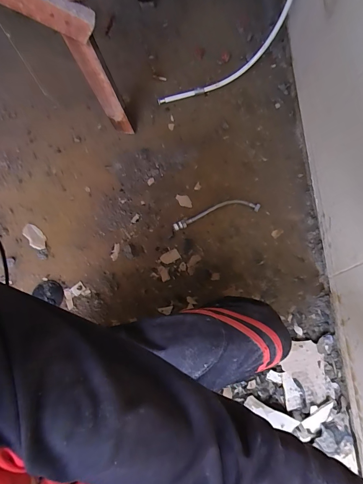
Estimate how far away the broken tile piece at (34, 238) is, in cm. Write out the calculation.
Opposite edges: (26, 224), (44, 250)
Real size ≈ 8.6 cm
Apparent size = √((44 - 26)² + (250 - 224)²) = 32 px
Focal length ≈ 300 px
Depth = focal length · real size / apparent size = 300 · 8.6 / 32 = 80.6 cm
